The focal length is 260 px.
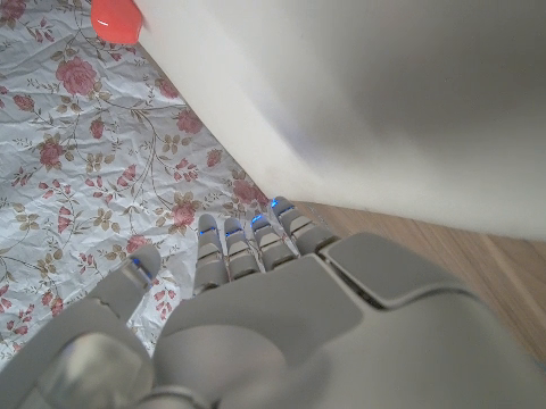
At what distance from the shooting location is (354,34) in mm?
113

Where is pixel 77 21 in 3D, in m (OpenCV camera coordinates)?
(-0.448, -0.388, 0.535)

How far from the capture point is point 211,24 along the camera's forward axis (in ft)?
0.639

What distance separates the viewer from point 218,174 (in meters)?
0.606

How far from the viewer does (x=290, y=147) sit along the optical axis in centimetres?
24.8

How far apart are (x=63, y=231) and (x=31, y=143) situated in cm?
19.9

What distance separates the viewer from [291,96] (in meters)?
0.183

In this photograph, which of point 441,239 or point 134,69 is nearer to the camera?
point 441,239

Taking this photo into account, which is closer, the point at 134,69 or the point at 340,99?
the point at 340,99

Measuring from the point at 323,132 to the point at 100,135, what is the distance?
0.571 m

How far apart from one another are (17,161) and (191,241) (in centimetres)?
43.1

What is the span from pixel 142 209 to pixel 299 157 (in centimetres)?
45.0

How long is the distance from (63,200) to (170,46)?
17.57 inches

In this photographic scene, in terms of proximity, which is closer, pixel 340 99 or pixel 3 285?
pixel 340 99

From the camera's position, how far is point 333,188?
0.785ft

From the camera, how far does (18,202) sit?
49.4 centimetres

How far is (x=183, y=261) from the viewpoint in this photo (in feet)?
1.855

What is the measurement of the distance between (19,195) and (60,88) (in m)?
0.243

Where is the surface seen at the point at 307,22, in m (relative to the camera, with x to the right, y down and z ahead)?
(0.015, -0.079, 0.126)

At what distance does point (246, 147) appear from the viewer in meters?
0.362

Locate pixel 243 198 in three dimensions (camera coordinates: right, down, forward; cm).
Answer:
(-7.5, -1.4, 62.0)
